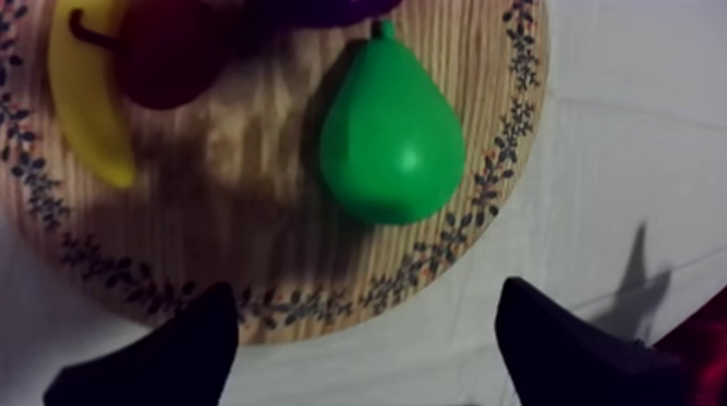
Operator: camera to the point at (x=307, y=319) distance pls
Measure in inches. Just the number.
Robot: 8.8
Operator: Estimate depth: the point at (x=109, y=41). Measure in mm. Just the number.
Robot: 136
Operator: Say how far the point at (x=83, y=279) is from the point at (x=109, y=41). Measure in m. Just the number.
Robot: 0.117
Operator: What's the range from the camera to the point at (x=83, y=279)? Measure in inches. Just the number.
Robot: 6.9
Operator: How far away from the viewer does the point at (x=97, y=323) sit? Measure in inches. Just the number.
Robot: 7.6
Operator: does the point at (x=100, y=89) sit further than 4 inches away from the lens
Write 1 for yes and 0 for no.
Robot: 1
